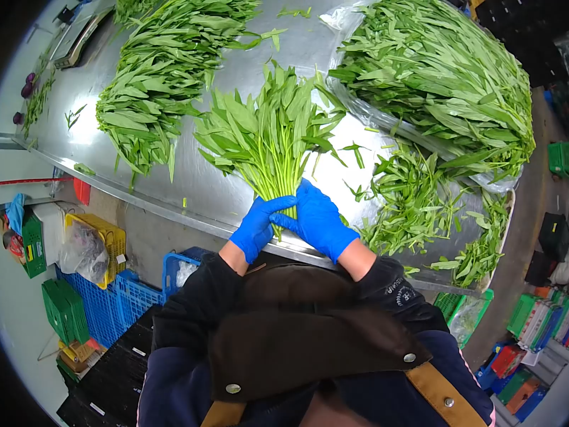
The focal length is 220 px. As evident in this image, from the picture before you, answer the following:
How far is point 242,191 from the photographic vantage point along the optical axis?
500mm

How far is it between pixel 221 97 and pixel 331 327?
521 mm

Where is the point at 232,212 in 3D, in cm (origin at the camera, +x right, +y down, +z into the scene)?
(-12.1, -0.3, 50.2)

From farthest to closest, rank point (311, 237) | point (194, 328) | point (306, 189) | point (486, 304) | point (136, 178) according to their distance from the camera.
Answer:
point (486, 304)
point (136, 178)
point (306, 189)
point (311, 237)
point (194, 328)

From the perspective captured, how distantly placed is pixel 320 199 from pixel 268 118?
0.192 metres

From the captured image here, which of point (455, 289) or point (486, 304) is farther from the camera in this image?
point (486, 304)

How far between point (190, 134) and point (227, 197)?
18.8 centimetres

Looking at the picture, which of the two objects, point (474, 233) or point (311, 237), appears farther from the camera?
point (474, 233)

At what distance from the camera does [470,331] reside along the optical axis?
3.518ft

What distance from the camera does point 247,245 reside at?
37.0cm

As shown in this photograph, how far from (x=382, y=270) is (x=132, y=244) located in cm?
169.6

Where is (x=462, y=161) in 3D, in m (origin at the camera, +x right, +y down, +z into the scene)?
(0.392, -0.117, 0.358)

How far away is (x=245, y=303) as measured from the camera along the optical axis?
36.2cm

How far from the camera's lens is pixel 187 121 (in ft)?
1.566

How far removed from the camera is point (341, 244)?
0.329 meters

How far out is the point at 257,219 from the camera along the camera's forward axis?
1.230 feet

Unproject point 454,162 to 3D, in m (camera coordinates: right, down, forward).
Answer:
(0.382, -0.117, 0.377)

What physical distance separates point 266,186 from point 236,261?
0.483 ft

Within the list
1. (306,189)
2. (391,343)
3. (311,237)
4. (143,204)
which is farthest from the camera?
(143,204)

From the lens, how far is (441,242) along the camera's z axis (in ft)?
1.630

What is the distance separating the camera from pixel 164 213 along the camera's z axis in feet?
1.547

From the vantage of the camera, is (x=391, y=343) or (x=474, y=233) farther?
(x=474, y=233)

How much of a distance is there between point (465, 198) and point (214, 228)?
0.698 m
